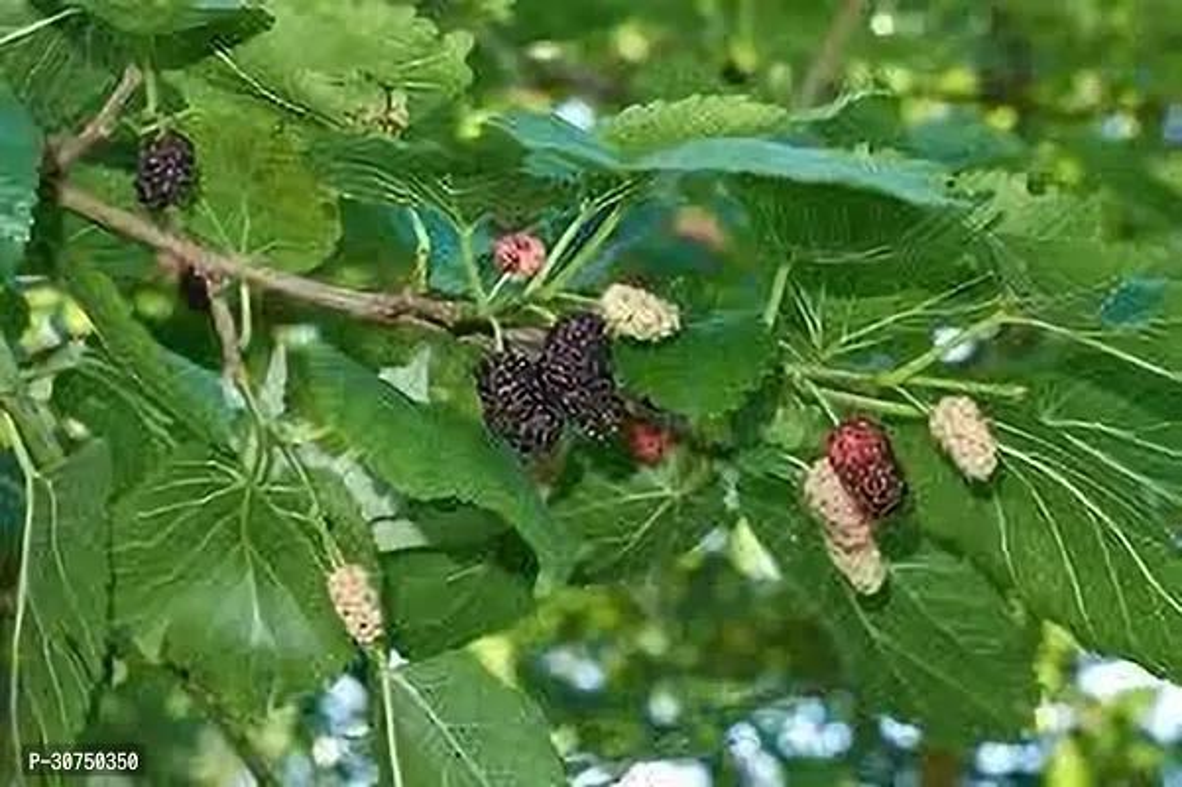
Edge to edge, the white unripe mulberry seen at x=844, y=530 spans 1 centimetre.
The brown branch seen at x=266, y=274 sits 74 centimetres from the camera.
